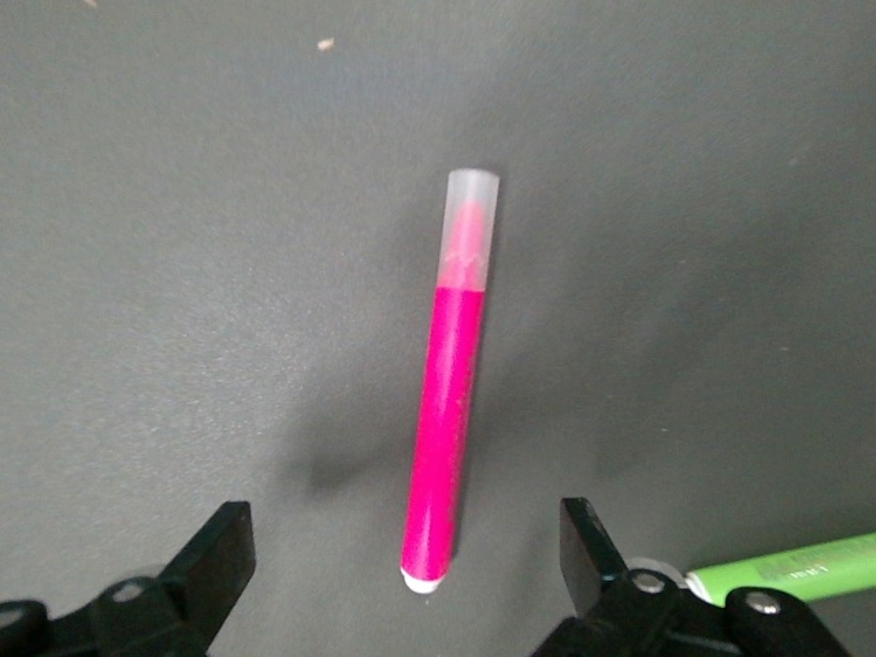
Is the pink marker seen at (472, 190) within a radius of 2 in around the gripper fingertips? (Y/N) -> N
